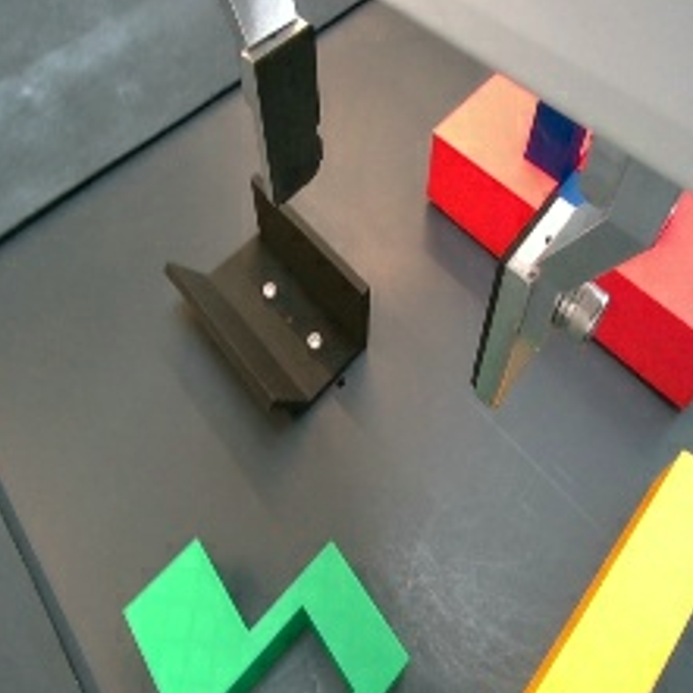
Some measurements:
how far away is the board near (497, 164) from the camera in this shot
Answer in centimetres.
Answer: It's 36.5 centimeters away.
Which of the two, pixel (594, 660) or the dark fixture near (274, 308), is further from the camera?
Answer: Probably the dark fixture near (274, 308).
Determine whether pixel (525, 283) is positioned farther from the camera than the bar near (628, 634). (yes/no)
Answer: no
